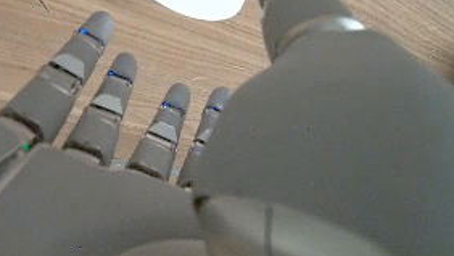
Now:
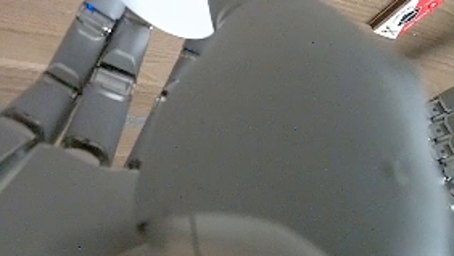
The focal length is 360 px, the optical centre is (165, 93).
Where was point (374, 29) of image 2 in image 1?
hidden
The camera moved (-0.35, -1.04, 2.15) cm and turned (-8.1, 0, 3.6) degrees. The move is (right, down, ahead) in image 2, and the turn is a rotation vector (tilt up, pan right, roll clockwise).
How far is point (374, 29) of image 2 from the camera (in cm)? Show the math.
Match in image 1: hidden, so can't triangulate
Depth ≈ 37.0 cm
